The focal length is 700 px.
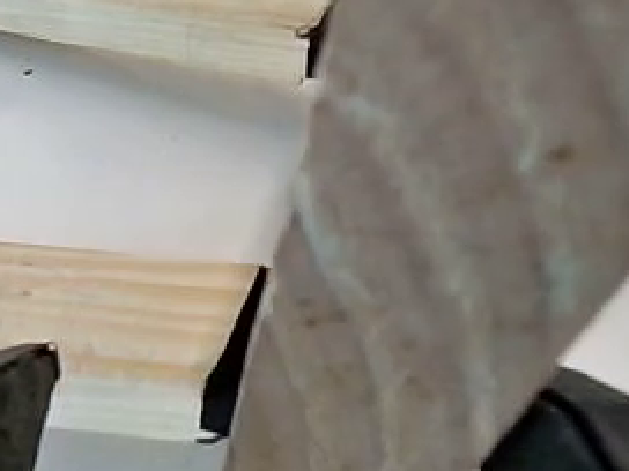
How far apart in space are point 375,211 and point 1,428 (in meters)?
0.049

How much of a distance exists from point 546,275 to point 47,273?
99mm

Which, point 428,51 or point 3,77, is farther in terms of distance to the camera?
point 3,77

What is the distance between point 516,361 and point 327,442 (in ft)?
0.078

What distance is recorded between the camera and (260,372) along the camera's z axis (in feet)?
0.255

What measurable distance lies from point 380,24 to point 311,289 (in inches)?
1.02

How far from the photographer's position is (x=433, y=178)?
64 millimetres

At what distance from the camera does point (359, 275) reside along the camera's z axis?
2.72 inches

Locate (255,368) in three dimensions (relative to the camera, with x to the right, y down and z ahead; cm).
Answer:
(-0.7, 1.5, 7.8)

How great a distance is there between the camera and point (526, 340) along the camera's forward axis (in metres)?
0.070

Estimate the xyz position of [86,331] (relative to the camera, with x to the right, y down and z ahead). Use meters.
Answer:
(-0.041, 0.017, 0.122)

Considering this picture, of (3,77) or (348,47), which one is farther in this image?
(3,77)

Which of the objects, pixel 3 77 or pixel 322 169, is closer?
pixel 322 169

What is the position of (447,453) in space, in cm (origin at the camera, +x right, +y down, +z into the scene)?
(1.5, 2.4, 7.7)

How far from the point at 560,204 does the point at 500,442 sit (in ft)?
0.109

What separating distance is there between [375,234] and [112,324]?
0.073 m

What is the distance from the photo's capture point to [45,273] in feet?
0.435

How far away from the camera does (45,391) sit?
8.6 cm

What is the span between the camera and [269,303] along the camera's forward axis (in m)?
0.073

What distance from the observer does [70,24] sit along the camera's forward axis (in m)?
0.258

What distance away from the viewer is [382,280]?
0.069 m
